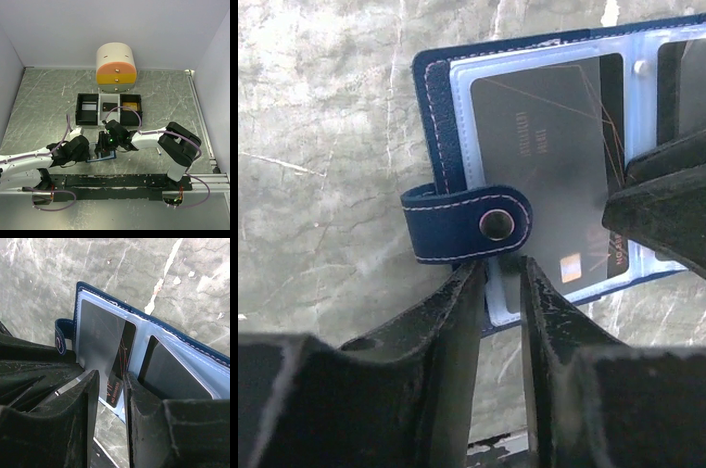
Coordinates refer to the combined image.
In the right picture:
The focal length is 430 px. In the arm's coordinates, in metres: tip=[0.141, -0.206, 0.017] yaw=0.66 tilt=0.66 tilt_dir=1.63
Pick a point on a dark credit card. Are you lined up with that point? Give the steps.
Dark credit card: at (535, 159)
Going straight down, the gripper lands at: (516, 262)
Error right in the image ≈ 0.007 m
Error up in the image ≈ 0.038 m
Image right, in the arm's axes = (cos(yaw), sin(yaw)) = (cos(0.66), sin(0.66)) = (0.790, 0.613)
Image up, in the arm's axes = (-sin(yaw), cos(yaw)) = (-0.613, 0.790)
Move = error right × image right + error up × image up = 0.007 × (0.790, 0.613) + 0.038 × (-0.613, 0.790) = (-0.018, 0.034) m
New position = tip + move = (0.141, -0.206) + (-0.018, 0.034) = (0.123, -0.172) m
Distance to move = √((-0.018)² + 0.034²) = 0.038 m
Lined up (within 0.02 m)? 0.038 ≥ 0.02, so no
